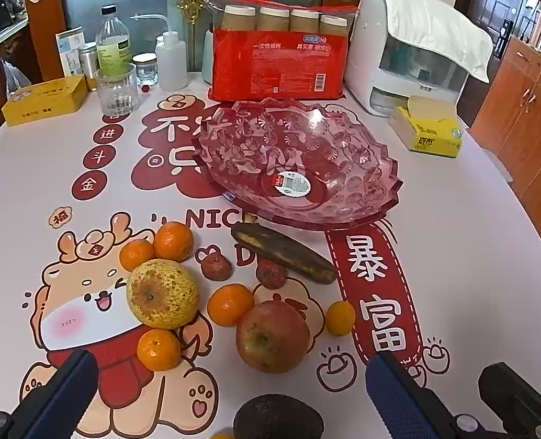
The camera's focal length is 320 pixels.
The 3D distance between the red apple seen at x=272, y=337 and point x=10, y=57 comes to two hundred ten centimetres.
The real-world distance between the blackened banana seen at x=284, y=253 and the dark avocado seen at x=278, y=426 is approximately sixteen centimetres.
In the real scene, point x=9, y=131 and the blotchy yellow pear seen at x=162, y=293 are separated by fifty-six centimetres, point to point.
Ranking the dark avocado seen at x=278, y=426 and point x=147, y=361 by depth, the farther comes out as point x=147, y=361.
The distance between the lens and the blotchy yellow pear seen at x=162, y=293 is twenty-six centimetres.
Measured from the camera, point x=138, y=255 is thirty-one centimetres away.
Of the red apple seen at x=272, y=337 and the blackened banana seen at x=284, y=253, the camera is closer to the red apple.
